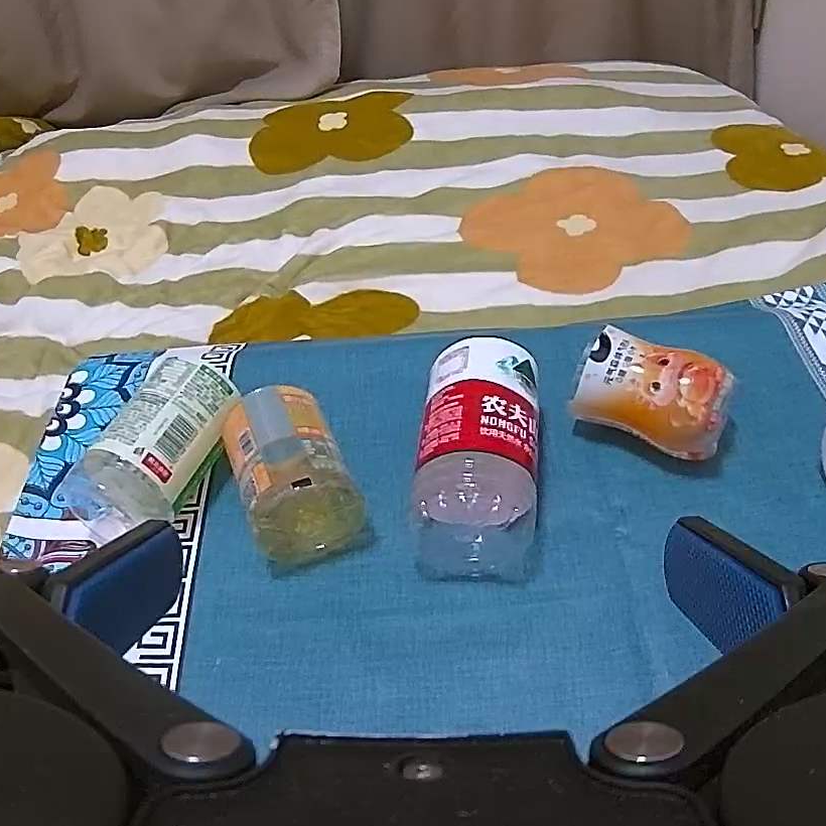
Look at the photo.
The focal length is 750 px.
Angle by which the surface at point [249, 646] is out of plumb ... 90 deg
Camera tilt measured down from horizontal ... 45 deg
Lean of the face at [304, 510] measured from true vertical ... 5 deg
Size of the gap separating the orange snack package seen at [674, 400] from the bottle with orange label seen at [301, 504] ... 13 cm
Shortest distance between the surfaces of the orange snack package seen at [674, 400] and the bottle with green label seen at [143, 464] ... 19 cm
